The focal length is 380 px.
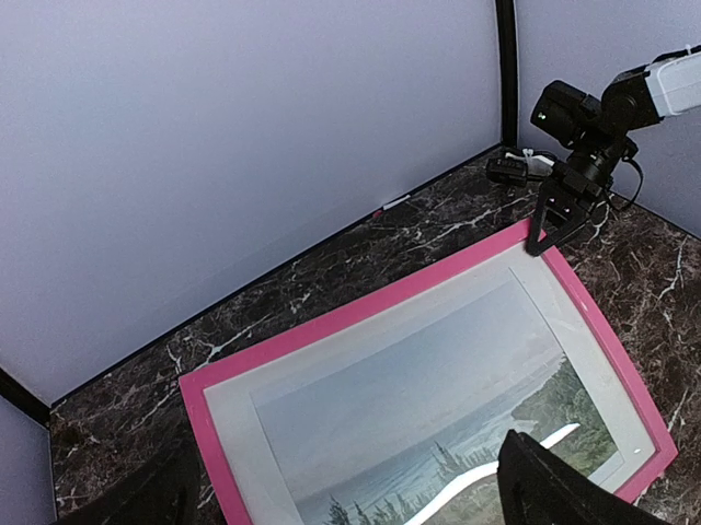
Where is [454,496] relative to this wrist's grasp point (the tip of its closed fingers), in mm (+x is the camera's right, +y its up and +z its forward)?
(109, -175, 219)

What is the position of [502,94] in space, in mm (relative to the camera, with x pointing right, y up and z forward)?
(383, 403, 776)

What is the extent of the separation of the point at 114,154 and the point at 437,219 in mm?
531

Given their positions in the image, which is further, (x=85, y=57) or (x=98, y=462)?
(x=98, y=462)

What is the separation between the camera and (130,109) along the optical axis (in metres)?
0.418

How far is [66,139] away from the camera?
15.18 inches

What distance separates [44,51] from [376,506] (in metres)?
0.648

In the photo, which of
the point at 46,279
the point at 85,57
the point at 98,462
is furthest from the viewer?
the point at 46,279

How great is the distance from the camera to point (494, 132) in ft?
2.706

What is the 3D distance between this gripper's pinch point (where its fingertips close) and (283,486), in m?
0.316

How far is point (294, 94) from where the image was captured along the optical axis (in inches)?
21.04

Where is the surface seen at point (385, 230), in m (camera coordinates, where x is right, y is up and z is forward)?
(0.078, 0.060, 0.660)

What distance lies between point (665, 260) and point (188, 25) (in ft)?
2.606

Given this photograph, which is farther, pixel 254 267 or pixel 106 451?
pixel 254 267

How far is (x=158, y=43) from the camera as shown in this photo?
15.49 inches

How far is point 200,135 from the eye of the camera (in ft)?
1.610

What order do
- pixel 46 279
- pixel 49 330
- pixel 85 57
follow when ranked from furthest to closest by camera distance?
pixel 49 330 → pixel 46 279 → pixel 85 57

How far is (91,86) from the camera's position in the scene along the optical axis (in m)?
0.373

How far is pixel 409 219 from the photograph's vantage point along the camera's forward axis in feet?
2.191

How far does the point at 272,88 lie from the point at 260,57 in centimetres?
5.2

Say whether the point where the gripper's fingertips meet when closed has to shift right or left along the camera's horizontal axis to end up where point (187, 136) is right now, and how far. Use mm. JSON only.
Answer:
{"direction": "left", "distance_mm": 219}

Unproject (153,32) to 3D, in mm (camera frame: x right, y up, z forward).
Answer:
(-243, 301, 382)

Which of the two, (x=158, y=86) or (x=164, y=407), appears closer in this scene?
(x=158, y=86)

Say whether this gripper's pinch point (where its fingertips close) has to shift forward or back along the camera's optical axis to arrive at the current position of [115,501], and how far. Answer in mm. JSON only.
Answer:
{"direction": "back", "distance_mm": 35}

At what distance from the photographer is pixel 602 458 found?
294 mm

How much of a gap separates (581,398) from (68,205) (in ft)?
2.269

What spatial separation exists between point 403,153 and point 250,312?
41.2 cm
